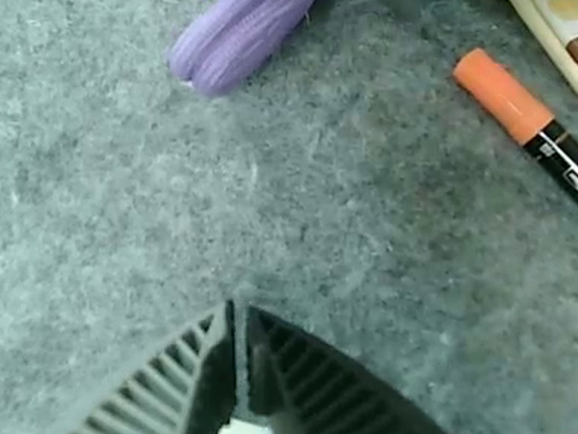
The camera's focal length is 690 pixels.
[request] what depth is the point at (557, 381) at
a: 6.2 in
b: 9.6 in
[reply] a
[request] how far apart the point at (557, 381) and the point at (330, 414)
a: 3.2 in
b: 1.5 in
c: 2.2 in
[reply] a
[request] Estimate how far from the lens the point at (304, 282) is.
a: 3.6 in
b: 2.1 in
c: 1.2 in
d: 6.2 in
[reply] d
